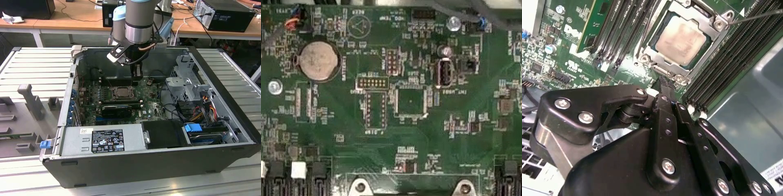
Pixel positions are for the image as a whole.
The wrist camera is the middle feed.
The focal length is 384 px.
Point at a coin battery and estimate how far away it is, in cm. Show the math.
Position in the image: (317, 61)
Edge pixels: (304, 74), (333, 47)
Apparent span = √((333 − 304)² + (74 − 47)²) = 40 px
Real span ≈ 2.0 cm
Depth = focal length × real span / apparent span = 384 × 2.0 / 40 = 19.2 cm
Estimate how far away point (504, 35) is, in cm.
20.6
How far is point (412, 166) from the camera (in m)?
0.204
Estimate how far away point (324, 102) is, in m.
0.204
